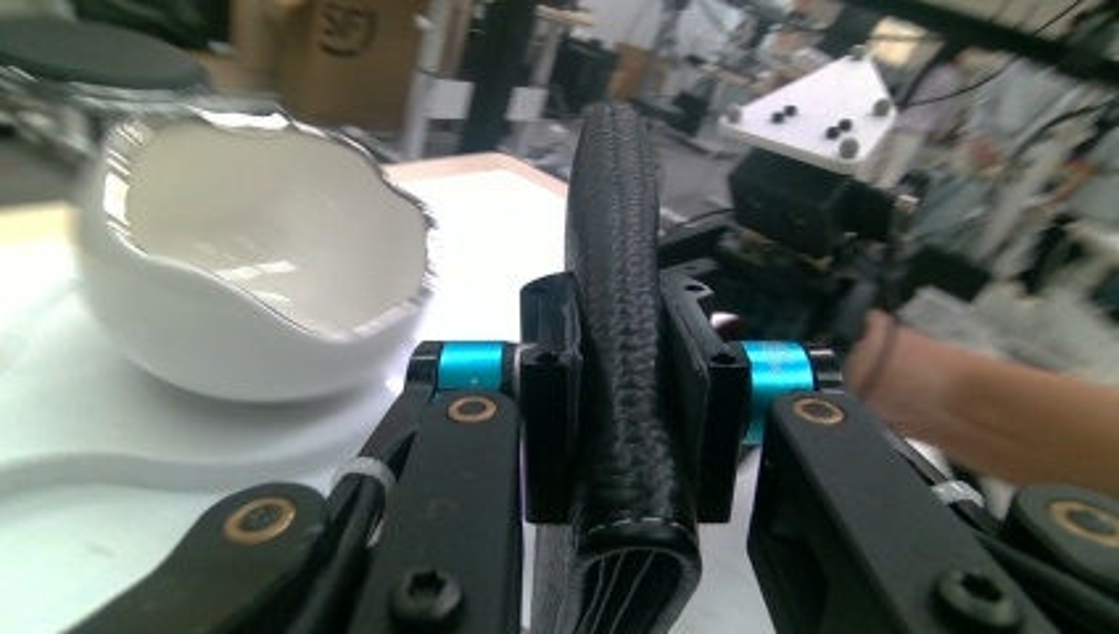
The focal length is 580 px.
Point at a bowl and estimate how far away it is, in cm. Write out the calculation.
Location: (257, 244)
Edge pixels: (254, 114), (254, 400)
Size in the image = 400 - 114 = 286 px
Real size ~ 12.1 cm
Distance = focal length * real size / size in the image = 580 * 12.1 / 286 = 24.5 cm
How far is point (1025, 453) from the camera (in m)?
0.267
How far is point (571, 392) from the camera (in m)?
0.082
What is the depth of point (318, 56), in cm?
232.6
